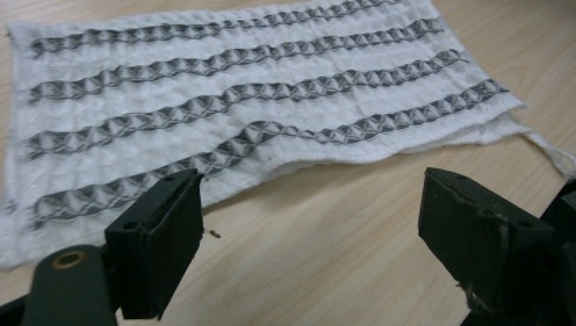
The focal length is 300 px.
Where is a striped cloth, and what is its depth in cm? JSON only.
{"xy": [260, 102], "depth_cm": 15.4}
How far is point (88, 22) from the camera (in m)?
0.181
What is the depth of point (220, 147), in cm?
14.2
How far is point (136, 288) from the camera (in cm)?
6.4
